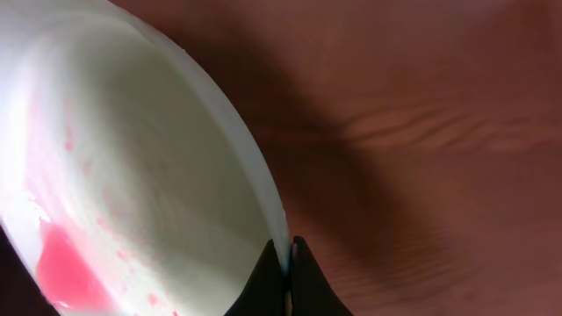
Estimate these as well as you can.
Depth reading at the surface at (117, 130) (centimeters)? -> 13.6 centimetres
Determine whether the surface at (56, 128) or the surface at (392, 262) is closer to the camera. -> the surface at (56, 128)
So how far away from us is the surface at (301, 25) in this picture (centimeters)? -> 31.3 centimetres
